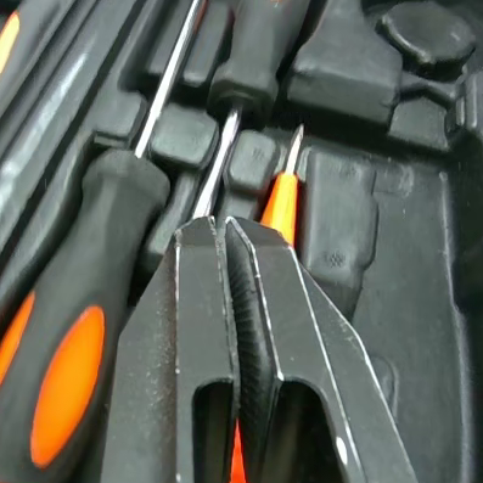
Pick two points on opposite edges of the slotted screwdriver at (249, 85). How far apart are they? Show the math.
Physical size ≈ 2.0 cm
Edge pixels: (217, 74), (277, 95)
Apparent size = sqrt((277 - 217)^2 + (95 - 74)^2) = 64 px
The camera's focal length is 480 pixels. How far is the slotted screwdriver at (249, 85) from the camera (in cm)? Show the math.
Distance from the camera = focal length * physical size / apparent size = 480 * 2.0 / 64 = 15.0 cm
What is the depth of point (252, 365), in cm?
6.4
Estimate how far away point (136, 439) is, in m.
0.053
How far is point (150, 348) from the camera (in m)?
0.062
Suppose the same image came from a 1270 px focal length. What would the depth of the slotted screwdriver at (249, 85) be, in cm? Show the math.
Distance from the camera = focal length * physical size / apparent size = 1270 * 2.0 / 64 = 39.7 cm
